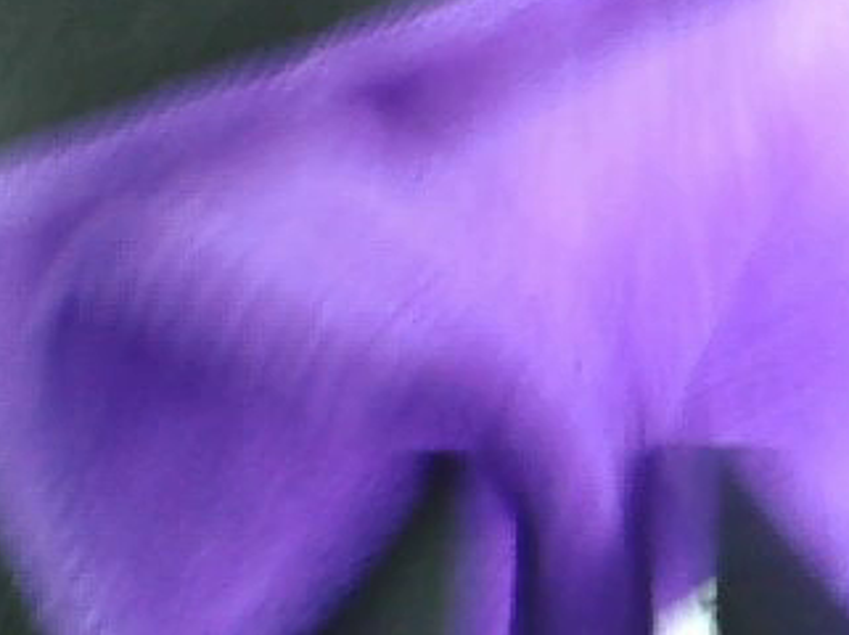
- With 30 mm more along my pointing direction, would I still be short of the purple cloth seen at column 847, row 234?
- yes
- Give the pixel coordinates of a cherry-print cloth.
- no cherry-print cloth in view
